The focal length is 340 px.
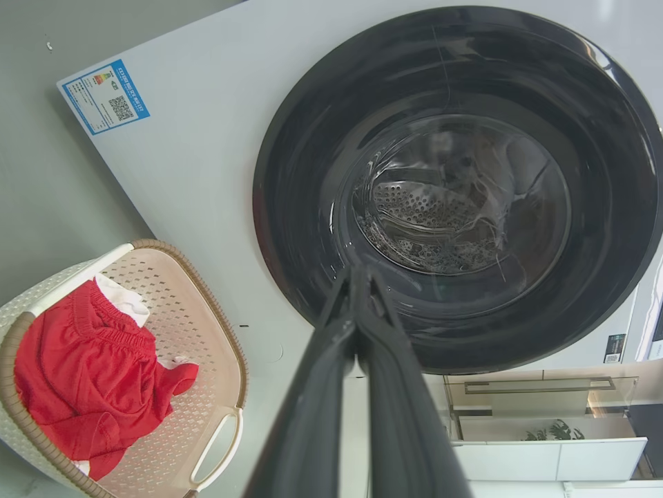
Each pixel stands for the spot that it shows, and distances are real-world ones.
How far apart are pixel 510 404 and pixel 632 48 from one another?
338.5 cm

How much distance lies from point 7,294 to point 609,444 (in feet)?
11.707

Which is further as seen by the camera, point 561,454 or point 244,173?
point 561,454

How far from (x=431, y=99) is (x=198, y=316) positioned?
0.413 m

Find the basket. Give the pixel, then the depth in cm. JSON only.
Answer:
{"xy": [215, 346], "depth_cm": 51.3}

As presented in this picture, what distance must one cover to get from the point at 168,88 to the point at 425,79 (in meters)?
0.301

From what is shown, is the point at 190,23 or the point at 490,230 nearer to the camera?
the point at 190,23

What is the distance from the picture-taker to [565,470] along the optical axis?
8.395 feet

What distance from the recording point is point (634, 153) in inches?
11.98

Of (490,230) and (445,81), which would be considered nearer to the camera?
(445,81)

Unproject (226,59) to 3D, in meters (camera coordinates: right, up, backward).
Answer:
(-0.117, 0.211, -0.387)

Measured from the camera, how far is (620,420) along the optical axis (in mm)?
2599

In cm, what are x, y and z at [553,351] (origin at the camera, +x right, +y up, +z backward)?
(32.2, -14.7, -45.3)

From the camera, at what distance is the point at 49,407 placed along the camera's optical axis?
0.372 metres

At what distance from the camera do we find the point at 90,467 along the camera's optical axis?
0.378 m

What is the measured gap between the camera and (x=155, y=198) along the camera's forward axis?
50.6cm

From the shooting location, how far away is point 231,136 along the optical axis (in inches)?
16.97

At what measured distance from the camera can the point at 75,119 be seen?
49.8 centimetres
